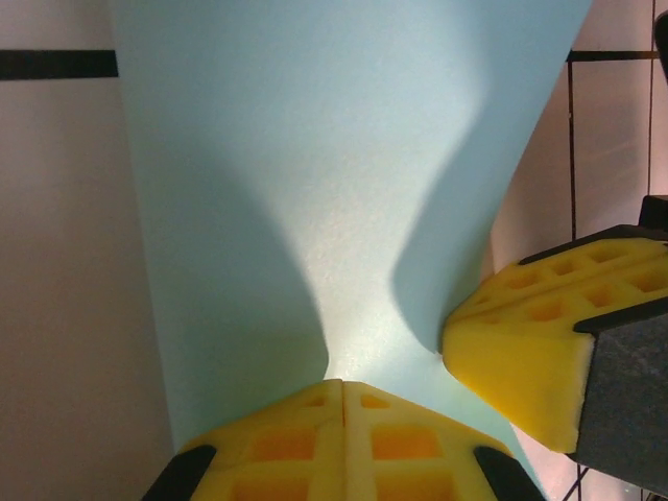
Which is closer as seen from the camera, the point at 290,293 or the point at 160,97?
the point at 160,97

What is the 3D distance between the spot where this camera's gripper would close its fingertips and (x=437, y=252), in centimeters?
5.2

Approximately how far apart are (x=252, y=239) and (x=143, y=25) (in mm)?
40

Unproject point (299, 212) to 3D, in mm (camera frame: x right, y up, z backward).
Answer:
(-7, 9, -87)

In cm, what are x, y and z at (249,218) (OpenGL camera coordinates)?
(-1.6, 0.7, -8.0)

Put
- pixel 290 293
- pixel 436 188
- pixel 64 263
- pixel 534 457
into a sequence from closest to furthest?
pixel 64 263
pixel 290 293
pixel 436 188
pixel 534 457

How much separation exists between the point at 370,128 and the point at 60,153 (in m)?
0.06

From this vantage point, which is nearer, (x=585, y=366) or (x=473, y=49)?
(x=585, y=366)

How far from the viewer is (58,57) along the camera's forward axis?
60 millimetres

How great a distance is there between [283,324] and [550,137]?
128 mm

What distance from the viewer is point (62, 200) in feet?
0.20

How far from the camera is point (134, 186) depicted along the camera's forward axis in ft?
0.22

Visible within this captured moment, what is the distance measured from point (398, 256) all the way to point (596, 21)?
0.15 meters

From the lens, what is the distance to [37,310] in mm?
61

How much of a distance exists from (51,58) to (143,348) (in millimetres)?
47

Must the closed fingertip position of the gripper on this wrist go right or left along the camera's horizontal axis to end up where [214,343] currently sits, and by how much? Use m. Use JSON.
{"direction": "left", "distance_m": 0.024}

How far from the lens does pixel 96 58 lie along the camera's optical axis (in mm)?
63

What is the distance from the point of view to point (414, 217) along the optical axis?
111 mm

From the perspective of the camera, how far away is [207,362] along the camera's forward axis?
0.258 feet

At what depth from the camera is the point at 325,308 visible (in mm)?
95

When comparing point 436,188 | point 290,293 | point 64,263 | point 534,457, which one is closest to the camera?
point 64,263

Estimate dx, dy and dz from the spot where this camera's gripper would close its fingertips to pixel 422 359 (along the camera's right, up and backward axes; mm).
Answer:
(25, 3, -25)

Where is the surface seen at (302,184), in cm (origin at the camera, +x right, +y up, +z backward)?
(-0.6, 1.4, -8.7)

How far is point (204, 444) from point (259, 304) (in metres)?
0.03

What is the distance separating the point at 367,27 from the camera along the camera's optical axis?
93 mm

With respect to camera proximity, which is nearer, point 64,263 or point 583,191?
point 64,263

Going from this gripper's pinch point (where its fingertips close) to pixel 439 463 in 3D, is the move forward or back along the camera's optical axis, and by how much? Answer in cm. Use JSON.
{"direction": "back", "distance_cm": 3.3}
